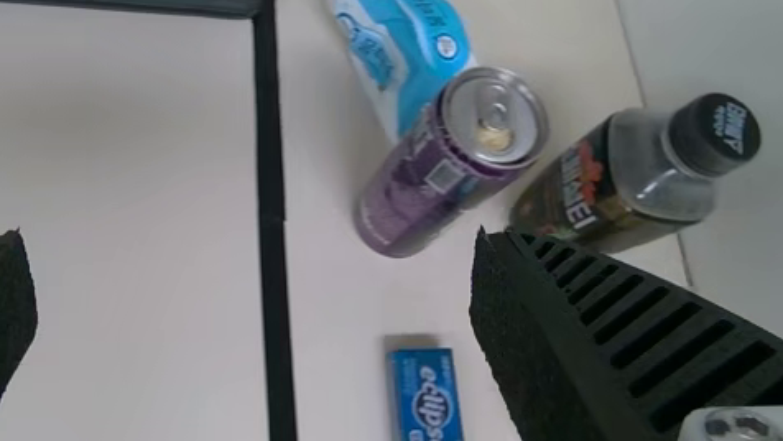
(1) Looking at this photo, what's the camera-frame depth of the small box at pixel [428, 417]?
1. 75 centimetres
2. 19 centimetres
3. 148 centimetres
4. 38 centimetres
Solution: 4
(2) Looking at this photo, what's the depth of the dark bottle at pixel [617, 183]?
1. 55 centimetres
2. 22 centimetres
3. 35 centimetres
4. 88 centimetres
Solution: 3
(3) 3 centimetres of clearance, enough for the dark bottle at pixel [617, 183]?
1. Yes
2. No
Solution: 2
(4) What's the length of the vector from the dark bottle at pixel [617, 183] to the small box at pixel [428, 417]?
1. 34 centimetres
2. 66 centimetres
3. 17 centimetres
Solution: 3
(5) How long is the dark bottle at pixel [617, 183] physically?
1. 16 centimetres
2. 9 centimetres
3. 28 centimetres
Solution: 1
